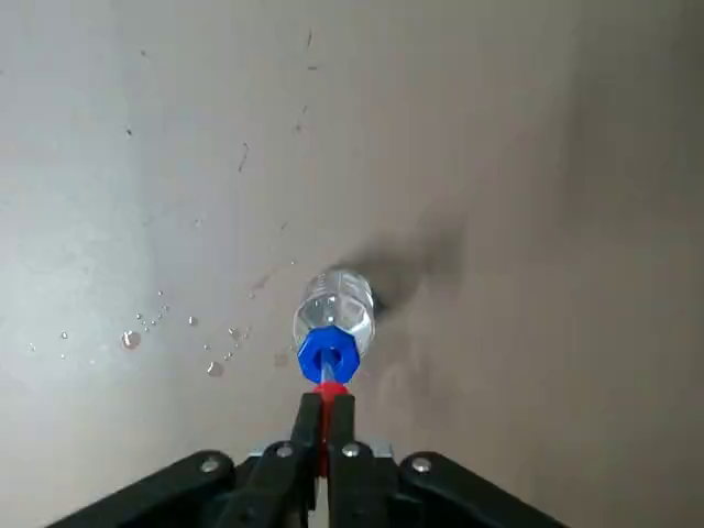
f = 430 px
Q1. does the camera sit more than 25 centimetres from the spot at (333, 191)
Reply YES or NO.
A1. YES

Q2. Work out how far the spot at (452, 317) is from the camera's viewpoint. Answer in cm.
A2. Around 35.2 centimetres

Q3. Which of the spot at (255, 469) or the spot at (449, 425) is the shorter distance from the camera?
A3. The spot at (255, 469)

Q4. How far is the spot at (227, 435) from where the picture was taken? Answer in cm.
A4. Around 38.2 centimetres

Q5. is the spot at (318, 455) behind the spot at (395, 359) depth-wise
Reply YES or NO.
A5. NO

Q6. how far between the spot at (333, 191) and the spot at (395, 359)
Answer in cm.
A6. Around 15.0 centimetres

